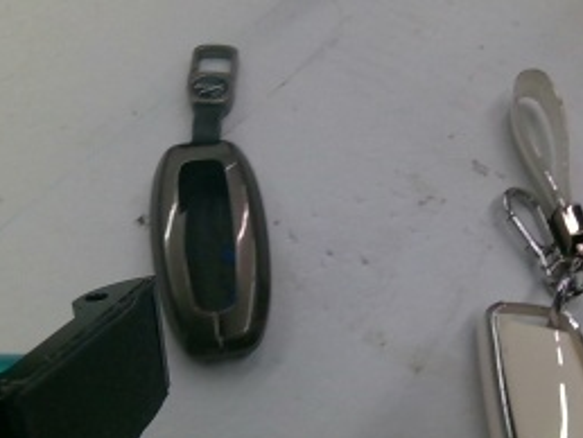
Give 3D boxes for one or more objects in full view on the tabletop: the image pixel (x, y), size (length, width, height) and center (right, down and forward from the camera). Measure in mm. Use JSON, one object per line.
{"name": "black key fob", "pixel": [209, 222], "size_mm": [155, 39, 18], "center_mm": [-34, -18, 203]}

